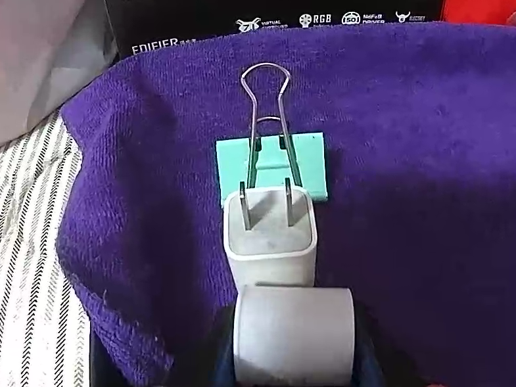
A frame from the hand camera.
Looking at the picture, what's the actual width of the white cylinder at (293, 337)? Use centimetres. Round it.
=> 3
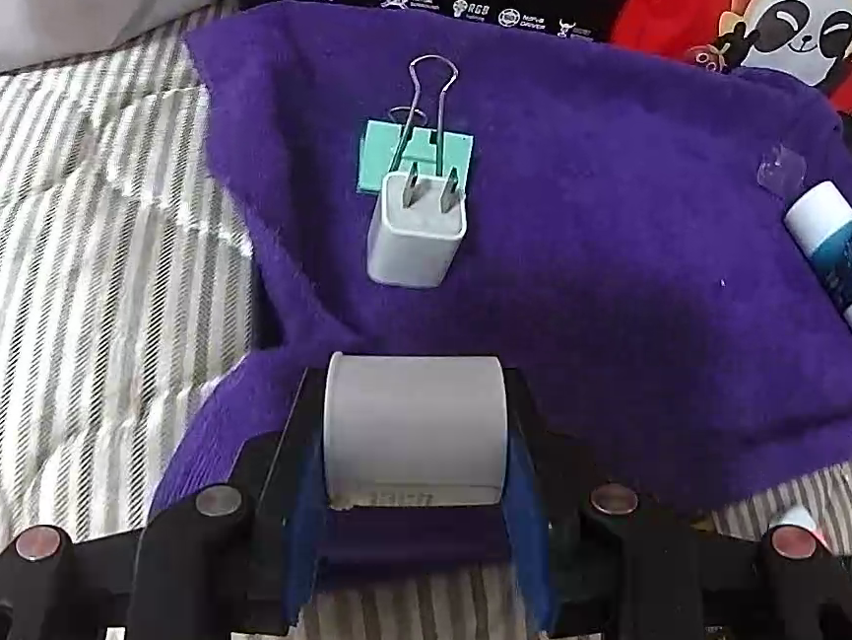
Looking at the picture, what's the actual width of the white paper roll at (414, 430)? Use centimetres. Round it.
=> 3
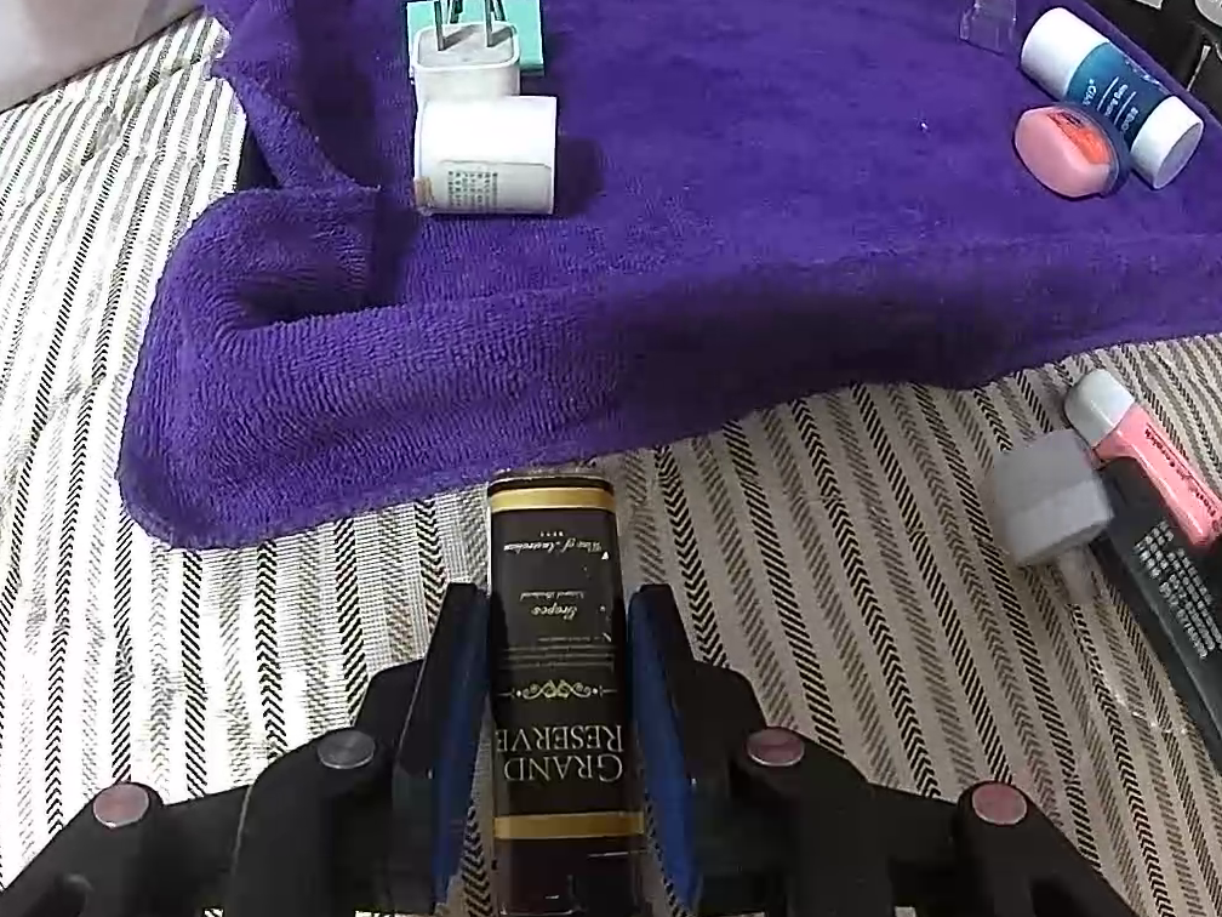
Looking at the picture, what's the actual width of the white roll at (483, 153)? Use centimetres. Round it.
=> 3
